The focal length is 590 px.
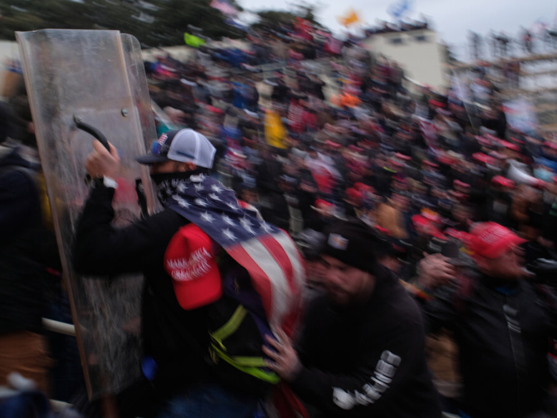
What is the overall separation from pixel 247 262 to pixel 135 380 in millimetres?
816

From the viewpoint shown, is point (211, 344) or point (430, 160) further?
point (430, 160)

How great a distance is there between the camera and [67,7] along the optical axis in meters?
17.6

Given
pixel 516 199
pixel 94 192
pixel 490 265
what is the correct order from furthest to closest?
pixel 516 199
pixel 490 265
pixel 94 192

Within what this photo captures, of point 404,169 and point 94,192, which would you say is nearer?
point 94,192

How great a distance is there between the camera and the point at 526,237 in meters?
5.00

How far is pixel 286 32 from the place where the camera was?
49.5 ft

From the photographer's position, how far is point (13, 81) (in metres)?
3.18

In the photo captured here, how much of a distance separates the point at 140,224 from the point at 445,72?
18006mm

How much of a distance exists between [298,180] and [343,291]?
511 centimetres

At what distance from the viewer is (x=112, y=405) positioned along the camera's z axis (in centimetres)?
245

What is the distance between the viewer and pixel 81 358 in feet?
7.45

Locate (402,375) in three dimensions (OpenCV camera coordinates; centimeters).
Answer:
(43, 58, 205)

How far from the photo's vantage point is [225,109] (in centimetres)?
1143

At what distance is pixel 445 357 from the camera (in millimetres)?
3821

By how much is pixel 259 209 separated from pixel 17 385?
4989mm

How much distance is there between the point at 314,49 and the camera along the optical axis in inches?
577

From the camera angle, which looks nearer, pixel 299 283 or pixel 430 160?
pixel 299 283

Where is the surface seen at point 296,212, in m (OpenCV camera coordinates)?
(0.21, 0.04, 7.12)

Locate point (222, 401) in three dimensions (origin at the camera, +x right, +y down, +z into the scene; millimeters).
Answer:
(-206, 701, 2133)

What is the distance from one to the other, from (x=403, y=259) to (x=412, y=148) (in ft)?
19.2

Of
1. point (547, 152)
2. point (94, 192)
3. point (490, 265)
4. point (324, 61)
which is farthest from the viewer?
point (324, 61)

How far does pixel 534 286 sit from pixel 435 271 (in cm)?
54
